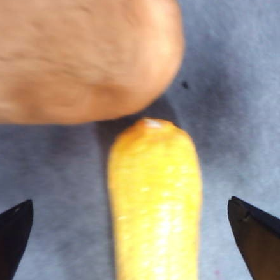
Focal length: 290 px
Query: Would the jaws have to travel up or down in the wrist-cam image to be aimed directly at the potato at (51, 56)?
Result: up
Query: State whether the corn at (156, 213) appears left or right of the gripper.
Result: right
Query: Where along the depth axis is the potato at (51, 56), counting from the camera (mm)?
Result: 92 mm
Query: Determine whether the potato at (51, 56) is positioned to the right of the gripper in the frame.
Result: no
